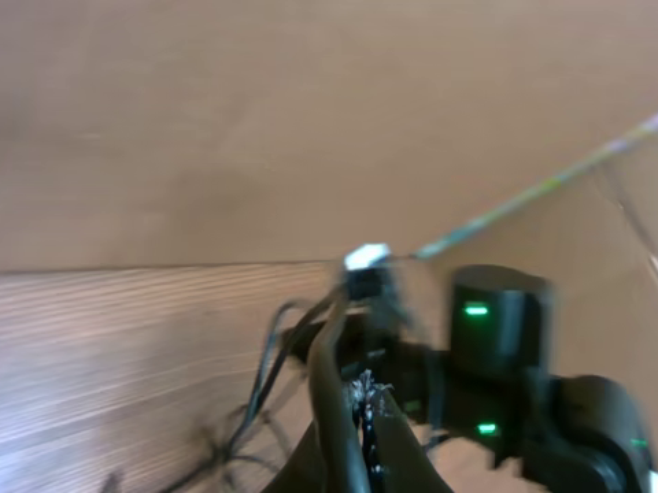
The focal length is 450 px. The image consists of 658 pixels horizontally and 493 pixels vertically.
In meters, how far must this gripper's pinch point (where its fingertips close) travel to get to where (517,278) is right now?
0.236

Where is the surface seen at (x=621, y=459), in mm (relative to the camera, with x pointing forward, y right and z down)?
(244, 170, 124)

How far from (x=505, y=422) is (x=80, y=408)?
40.7 centimetres

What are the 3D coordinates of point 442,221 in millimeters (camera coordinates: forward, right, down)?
(876, 227, -51)

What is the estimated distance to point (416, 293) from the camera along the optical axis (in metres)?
1.001

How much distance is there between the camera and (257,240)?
0.637 metres

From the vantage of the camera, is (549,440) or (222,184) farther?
(222,184)

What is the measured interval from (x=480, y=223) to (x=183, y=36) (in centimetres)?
83.9

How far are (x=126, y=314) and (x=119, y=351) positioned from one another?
0.046 m

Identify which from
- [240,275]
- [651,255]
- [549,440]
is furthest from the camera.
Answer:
[651,255]

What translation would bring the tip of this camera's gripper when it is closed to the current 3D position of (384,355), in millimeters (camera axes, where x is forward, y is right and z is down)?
(243, 36, 49)

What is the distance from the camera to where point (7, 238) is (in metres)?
0.429

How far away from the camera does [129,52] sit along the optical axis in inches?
11.70

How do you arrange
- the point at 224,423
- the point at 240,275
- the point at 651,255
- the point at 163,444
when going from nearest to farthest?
the point at 163,444, the point at 224,423, the point at 240,275, the point at 651,255

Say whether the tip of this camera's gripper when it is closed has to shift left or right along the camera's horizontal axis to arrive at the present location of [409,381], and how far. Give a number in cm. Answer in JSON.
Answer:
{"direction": "right", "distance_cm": 5.3}

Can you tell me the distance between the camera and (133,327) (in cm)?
53.7

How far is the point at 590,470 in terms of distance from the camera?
0.798ft

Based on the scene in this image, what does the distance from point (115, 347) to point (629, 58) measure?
2.302ft

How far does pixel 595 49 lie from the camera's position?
47.9 cm

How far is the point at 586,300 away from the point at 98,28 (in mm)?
899

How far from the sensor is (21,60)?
278 mm

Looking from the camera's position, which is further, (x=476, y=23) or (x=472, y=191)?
(x=472, y=191)

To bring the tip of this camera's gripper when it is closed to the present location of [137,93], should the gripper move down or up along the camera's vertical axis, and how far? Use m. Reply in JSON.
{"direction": "up", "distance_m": 0.144}

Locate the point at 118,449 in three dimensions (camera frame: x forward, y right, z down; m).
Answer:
(0.465, -0.212, 0.206)

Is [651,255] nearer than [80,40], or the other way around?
[80,40]

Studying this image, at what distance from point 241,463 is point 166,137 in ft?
1.272

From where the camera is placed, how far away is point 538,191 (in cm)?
91.5
